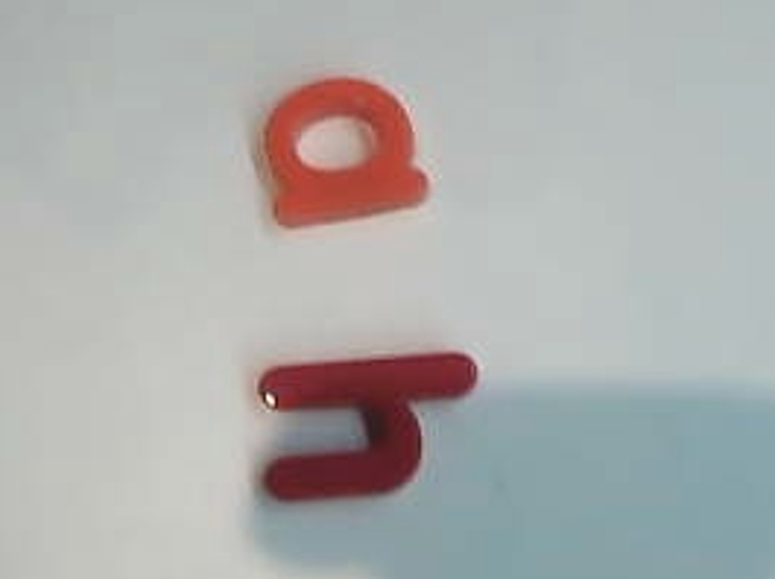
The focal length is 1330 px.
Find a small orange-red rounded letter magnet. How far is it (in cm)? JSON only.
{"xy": [387, 182], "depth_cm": 19.9}
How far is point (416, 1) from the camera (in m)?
0.21
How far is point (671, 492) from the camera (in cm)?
19.2
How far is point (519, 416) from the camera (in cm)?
19.6
